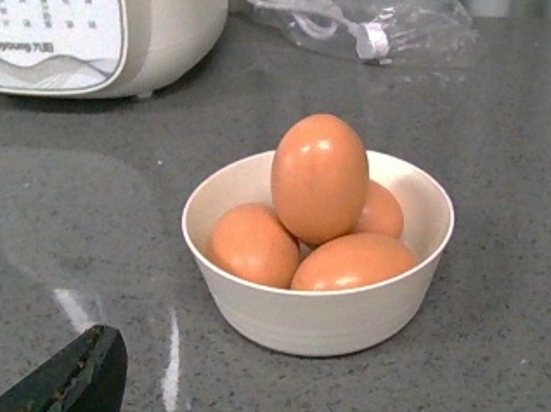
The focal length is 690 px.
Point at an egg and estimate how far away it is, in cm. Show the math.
Location: (321, 163)
Edges: (319, 115), (319, 244)
Apparent size = 244 - 115 = 129 px
True size ≈ 5.6 cm
Distance from the camera = focal length · true size / apparent size = 690 · 5.6 / 129 = 30.0 cm
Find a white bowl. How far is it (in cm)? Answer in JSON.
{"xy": [317, 324], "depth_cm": 27.2}
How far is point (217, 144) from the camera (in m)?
0.47
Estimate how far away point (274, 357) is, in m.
0.29
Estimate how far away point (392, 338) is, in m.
0.30
